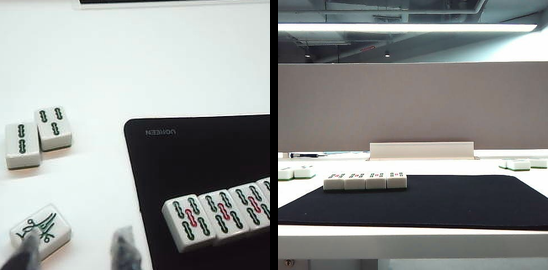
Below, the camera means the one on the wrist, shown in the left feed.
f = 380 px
How far across, left or right, is the loose tile at (42, 229) from the jaws, in metres? Round it.
left 0.05
Along the tool's pointing axis, how far past the tip is the loose tile at (42, 229), in metres? Round it.
0.17
